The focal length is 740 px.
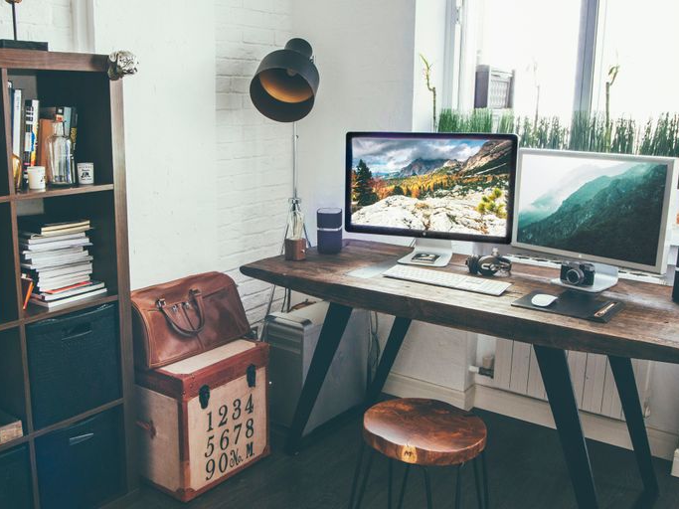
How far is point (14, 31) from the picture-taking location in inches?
86.6

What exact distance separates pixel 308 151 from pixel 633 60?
148 cm

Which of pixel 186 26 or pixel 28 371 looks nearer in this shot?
pixel 28 371

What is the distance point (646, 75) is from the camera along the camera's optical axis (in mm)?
2993

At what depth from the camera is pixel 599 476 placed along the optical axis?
2.88m

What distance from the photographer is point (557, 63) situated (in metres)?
3.21

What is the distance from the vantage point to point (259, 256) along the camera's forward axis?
3.63 meters

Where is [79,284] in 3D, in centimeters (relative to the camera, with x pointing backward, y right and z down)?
(-246, -88, 10)

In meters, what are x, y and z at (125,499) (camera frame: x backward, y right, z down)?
(-2.62, -0.77, 0.88)

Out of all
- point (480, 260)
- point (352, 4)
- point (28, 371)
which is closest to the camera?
point (28, 371)

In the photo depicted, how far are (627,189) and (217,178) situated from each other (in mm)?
1688

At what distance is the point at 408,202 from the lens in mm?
2912

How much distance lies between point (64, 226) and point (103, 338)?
1.32 feet

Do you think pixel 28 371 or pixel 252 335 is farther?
pixel 252 335

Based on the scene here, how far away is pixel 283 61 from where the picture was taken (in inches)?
117

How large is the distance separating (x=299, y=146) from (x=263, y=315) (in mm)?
861

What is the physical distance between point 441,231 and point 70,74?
1.47 metres

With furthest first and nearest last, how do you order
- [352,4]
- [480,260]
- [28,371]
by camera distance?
[352,4] > [480,260] > [28,371]

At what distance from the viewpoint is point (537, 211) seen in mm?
2692

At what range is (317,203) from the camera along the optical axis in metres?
3.67

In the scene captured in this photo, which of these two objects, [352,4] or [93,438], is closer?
[93,438]

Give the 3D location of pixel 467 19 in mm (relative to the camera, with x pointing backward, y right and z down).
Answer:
(-3399, 571, -1055)

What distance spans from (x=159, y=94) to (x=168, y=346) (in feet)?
3.30
